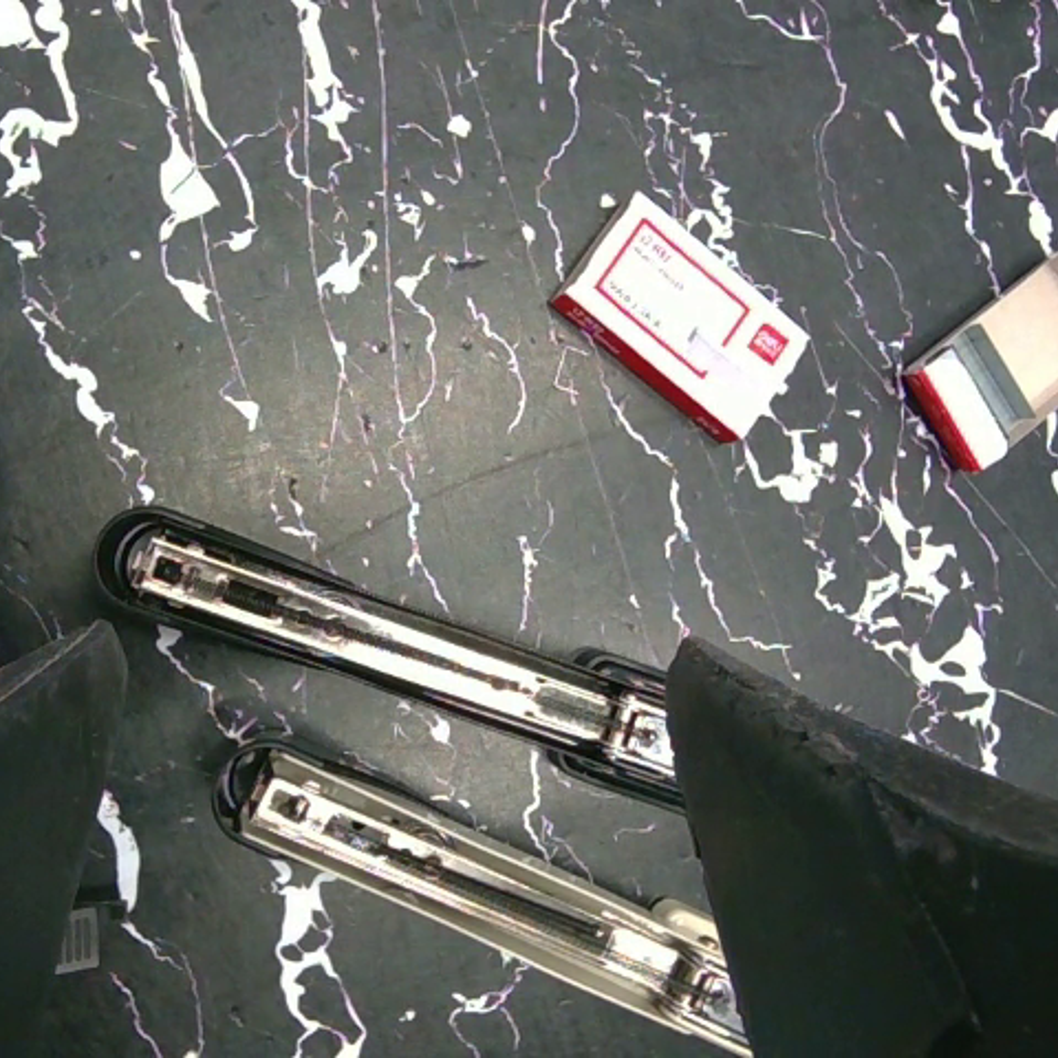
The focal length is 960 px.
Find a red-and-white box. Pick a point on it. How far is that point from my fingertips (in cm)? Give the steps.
Where the fingertips would meet: pixel (386, 651), depth ≈ 14.9 cm
Red-and-white box: pixel (655, 298), depth ≈ 27.3 cm
Forward = object depth − fingertip depth = 27.3 − 14.9 = 12.4 cm
Right of the fingertips ≈ 7.5 cm
Down from the fingertips ≈ -8.6 cm
Distance = √(forward² + right² + down²) = √(12.4² + 7.5² + (-8.6)²) = 16.9 cm
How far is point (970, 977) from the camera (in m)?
0.069
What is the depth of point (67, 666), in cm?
12.7
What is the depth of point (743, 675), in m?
0.121
